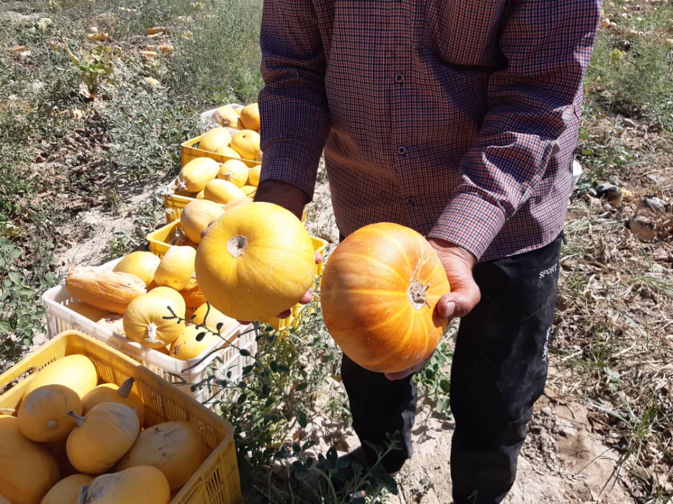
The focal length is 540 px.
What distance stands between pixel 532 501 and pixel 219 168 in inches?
114

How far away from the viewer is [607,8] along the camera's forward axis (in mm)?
10097

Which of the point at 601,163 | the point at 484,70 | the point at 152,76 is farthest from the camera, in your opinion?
the point at 152,76

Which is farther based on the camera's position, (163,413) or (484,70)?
(163,413)

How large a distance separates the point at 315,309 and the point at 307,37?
160 centimetres

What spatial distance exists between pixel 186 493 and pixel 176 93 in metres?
5.67

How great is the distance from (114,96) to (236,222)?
16.0ft

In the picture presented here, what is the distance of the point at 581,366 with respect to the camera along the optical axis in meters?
3.08

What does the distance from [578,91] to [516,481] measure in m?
1.87

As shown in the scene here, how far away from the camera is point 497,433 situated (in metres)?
2.01

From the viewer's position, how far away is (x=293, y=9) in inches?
69.0

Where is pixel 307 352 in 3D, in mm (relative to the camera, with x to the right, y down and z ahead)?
(-173, 594, 3166)

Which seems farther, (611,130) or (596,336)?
(611,130)

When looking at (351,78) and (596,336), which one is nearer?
(351,78)

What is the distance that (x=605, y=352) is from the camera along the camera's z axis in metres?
3.12

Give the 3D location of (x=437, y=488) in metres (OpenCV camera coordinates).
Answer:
(0.48, 1.12, 2.54)

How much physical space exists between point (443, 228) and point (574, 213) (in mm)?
3402

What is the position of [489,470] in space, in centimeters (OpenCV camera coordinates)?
(60, 86, 213)

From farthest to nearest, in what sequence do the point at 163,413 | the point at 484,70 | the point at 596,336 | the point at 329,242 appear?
1. the point at 329,242
2. the point at 596,336
3. the point at 163,413
4. the point at 484,70

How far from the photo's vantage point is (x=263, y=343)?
2.43m

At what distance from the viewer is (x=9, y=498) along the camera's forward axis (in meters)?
1.68

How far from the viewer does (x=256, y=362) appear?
229 centimetres

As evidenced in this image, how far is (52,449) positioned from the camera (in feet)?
6.15
